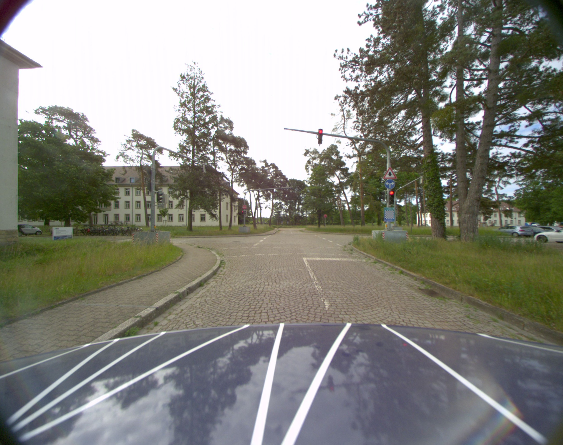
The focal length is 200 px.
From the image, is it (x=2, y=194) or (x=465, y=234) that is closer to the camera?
(x=465, y=234)

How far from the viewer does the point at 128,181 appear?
54.6 metres

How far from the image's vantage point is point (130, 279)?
5328mm

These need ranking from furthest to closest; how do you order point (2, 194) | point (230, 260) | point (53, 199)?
point (53, 199)
point (2, 194)
point (230, 260)

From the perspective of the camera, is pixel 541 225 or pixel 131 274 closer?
pixel 131 274

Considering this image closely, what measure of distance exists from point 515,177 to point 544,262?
9.07m

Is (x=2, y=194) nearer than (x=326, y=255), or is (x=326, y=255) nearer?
(x=326, y=255)

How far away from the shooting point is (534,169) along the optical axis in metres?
11.2

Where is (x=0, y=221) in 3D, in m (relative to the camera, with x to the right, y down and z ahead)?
(-16.93, -0.21, 11.86)

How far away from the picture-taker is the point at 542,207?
70196 mm

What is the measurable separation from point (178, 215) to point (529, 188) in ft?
395

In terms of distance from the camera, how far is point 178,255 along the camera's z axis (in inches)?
383

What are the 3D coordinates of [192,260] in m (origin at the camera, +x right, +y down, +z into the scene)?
(-4.10, 1.61, 9.01)

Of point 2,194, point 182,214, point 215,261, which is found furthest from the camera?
point 182,214

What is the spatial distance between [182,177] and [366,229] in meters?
27.3

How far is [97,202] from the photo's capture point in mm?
26089

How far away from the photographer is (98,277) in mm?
4947

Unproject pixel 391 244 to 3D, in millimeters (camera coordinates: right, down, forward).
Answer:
(5630, 1014, 10270)

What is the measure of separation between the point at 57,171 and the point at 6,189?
12.4m

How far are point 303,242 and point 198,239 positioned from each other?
10.9 meters

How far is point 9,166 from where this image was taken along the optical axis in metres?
12.2

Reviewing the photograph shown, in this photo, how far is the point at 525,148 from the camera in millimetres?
12983

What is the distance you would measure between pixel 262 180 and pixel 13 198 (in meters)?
24.9
